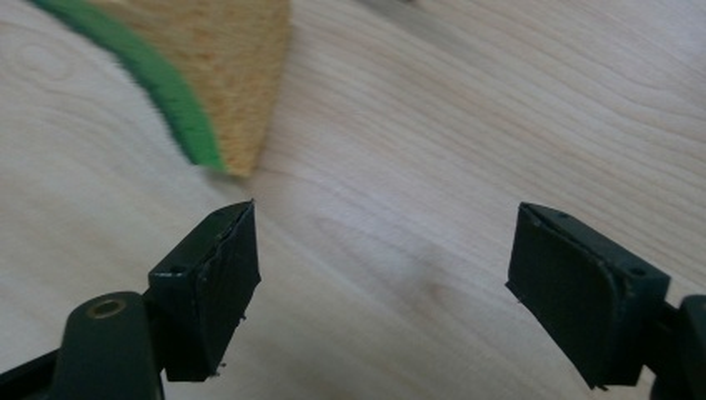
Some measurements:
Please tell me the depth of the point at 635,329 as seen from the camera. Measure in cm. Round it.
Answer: Looks like 6 centimetres.
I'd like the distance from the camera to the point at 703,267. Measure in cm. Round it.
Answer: 14 centimetres from the camera.
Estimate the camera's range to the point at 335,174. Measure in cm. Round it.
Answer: That's 15 centimetres.
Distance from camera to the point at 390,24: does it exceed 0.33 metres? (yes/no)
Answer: no
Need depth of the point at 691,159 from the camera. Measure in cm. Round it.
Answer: It's roughly 16 centimetres from the lens.
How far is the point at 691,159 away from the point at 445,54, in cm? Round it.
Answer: My estimate is 12 centimetres.
